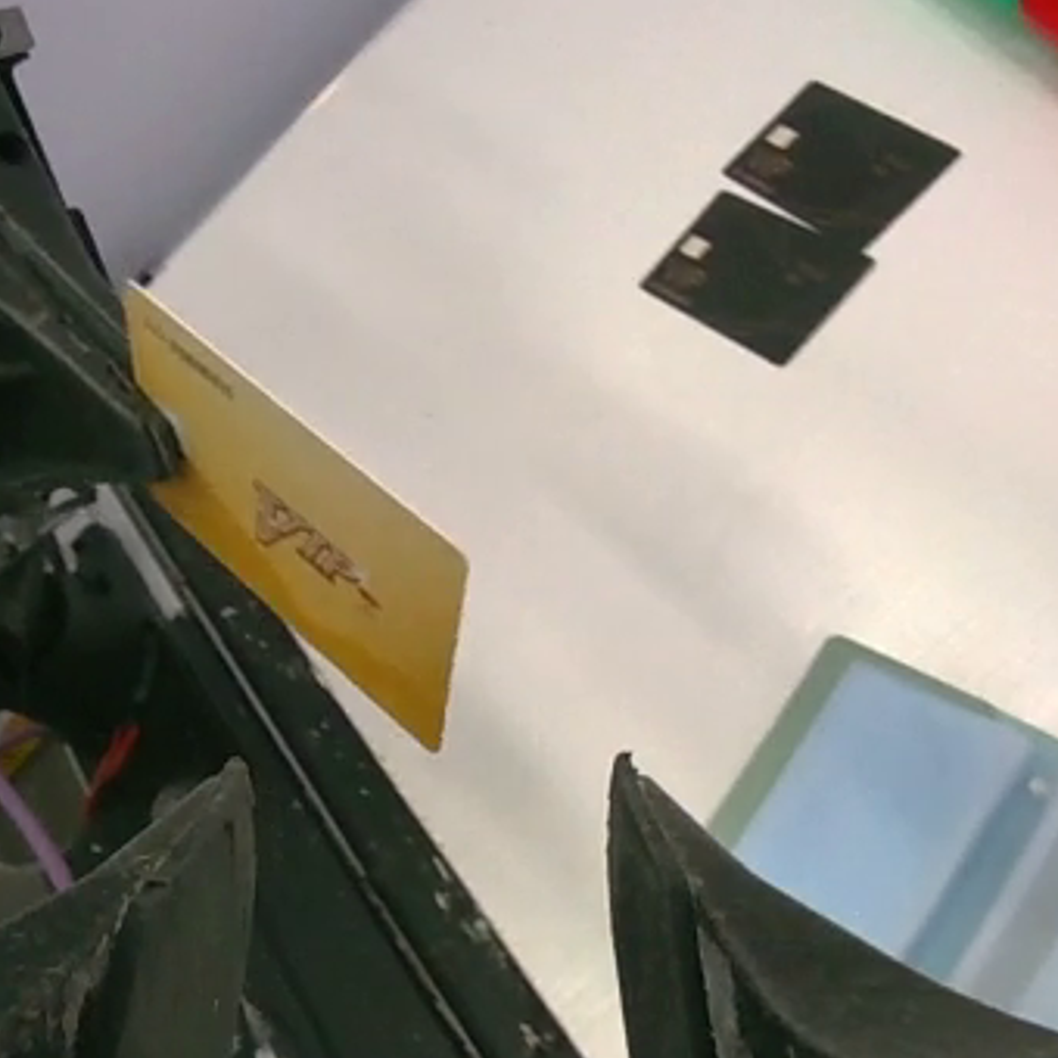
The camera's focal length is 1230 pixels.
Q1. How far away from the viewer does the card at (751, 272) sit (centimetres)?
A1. The depth is 48.5 centimetres.

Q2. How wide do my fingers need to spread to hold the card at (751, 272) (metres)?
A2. Approximately 0.055 metres.

